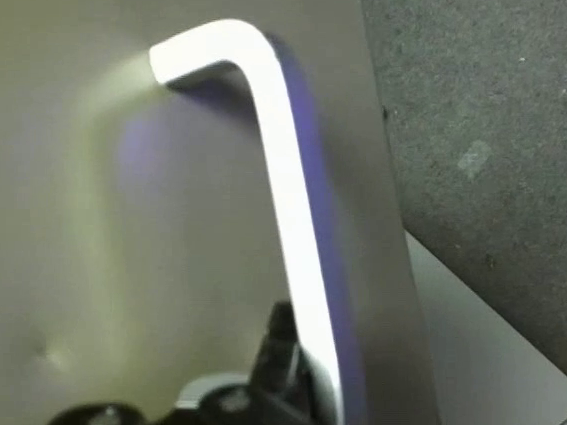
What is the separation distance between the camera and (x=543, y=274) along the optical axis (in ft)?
3.84

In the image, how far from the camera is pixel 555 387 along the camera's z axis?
40.74 inches

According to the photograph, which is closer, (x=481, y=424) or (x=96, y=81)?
(x=96, y=81)

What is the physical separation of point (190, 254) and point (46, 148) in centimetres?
3.7

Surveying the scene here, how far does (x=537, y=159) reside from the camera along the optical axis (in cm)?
118.2

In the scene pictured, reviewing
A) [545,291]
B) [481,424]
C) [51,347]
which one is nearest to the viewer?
[51,347]

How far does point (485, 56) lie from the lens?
4.071 feet

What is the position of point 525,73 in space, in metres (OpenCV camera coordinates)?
(0.400, -0.229, 1.197)

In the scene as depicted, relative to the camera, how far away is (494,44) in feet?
4.04

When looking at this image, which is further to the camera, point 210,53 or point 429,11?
point 429,11

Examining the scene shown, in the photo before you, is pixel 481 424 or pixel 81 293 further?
pixel 481 424

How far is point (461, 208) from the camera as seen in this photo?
1261 mm

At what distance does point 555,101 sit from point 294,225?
3.699 feet

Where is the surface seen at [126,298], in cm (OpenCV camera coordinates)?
(-3.2, 1.8, 15.4)

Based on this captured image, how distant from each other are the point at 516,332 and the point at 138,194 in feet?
3.49

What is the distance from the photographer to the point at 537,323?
1.18 m

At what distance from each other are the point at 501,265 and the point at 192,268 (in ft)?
3.68

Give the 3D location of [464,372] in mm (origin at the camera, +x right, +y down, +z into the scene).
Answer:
(246, 218, 967)

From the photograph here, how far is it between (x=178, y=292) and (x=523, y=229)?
111.4 cm

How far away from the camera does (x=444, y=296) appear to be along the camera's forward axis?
3.712 ft

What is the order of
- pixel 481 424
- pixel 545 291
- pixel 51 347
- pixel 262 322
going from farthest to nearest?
pixel 545 291 > pixel 481 424 > pixel 262 322 > pixel 51 347

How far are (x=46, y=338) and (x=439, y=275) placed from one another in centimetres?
108.5

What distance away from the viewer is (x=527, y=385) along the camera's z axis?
100.7cm
